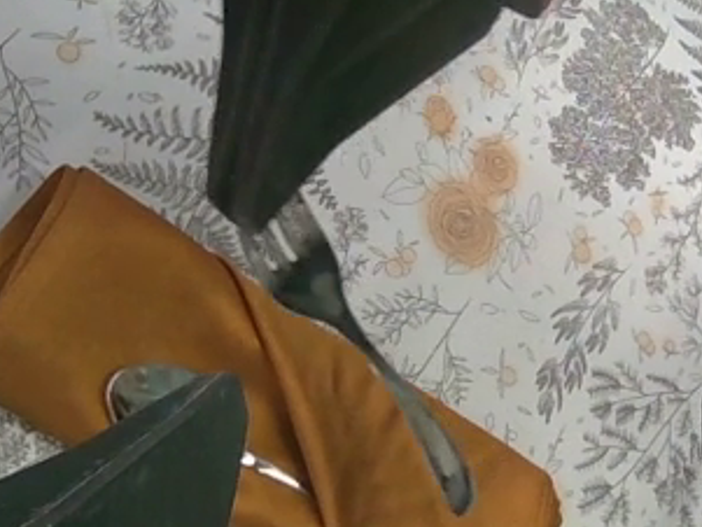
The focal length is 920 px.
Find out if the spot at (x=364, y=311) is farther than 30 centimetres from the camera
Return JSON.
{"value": true}
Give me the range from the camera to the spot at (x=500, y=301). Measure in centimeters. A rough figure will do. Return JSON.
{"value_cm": 44}
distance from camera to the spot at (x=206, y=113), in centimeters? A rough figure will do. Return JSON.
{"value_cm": 40}
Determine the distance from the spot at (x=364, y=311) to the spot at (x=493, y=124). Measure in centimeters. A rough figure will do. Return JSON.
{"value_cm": 13}
